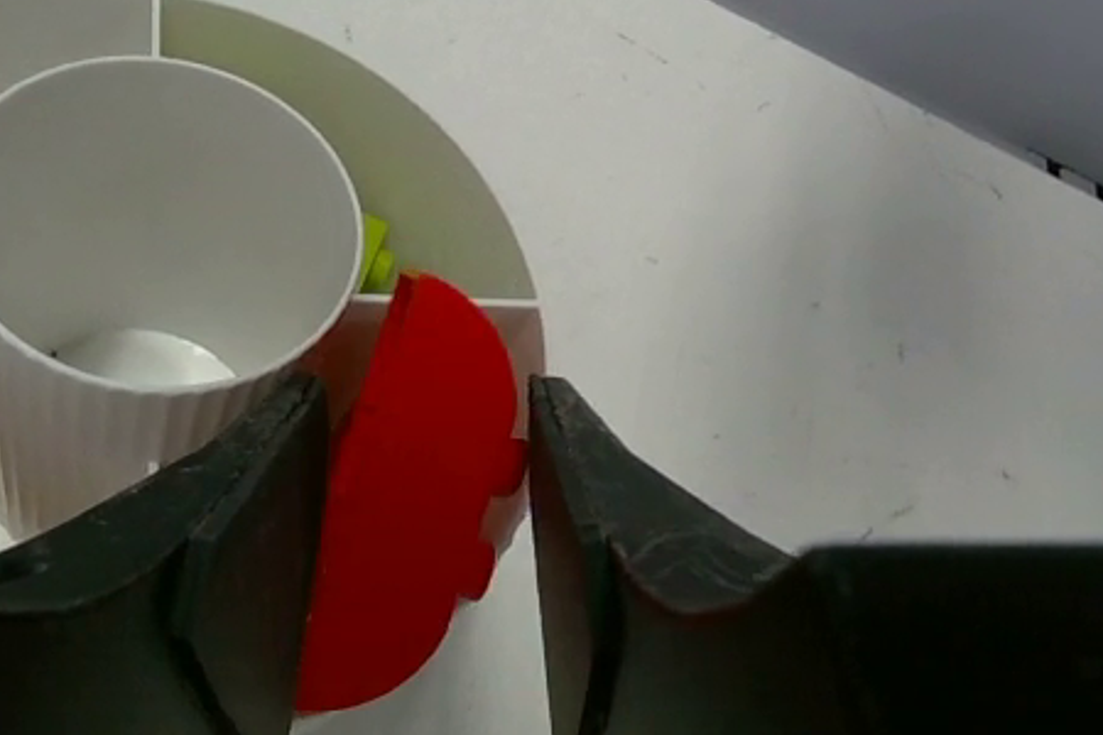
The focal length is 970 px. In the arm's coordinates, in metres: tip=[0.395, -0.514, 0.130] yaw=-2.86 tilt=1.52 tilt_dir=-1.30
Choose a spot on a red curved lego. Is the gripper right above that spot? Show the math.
Red curved lego: pixel (425, 452)
Spot straight below the gripper: (425, 396)
Gap right in the image ≈ 0.000 m
Gap up in the image ≈ -0.010 m
Image right, in the arm's axes = (cos(yaw), sin(yaw)) = (cos(-2.86), sin(-2.86)) = (-0.961, -0.278)
Image up, in the arm's axes = (-sin(yaw), cos(yaw)) = (0.278, -0.961)
Move = gap right * image right + gap up * image up = 0.000 * (-0.961, -0.278) + (-0.010) * (0.278, -0.961) = (-0.003, 0.010) m
New position = tip + move = (0.395, -0.514) + (-0.003, 0.010) = (0.392, -0.504) m
Length of the move = sqrt((-0.003)^2 + 0.010^2) = 0.010 m
Lined up (within 0.02 m)? 0.010 < 0.02, so yes
